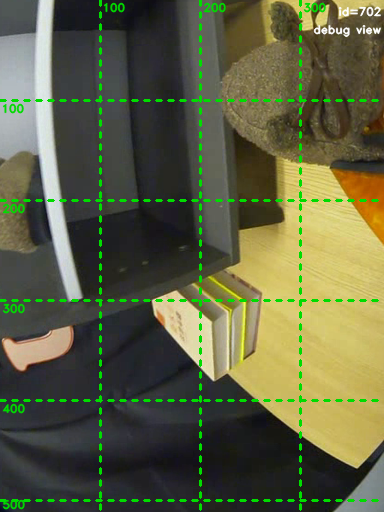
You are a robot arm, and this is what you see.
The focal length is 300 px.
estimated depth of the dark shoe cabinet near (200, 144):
0.328 meters.
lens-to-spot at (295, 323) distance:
0.465 meters.
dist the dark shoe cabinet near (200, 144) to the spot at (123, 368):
0.826 meters.
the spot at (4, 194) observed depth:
0.205 meters.
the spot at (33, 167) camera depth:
0.243 meters.
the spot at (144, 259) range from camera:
0.360 meters.
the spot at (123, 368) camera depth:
0.921 meters.
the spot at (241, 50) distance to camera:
0.355 meters.
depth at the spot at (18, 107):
0.372 meters.
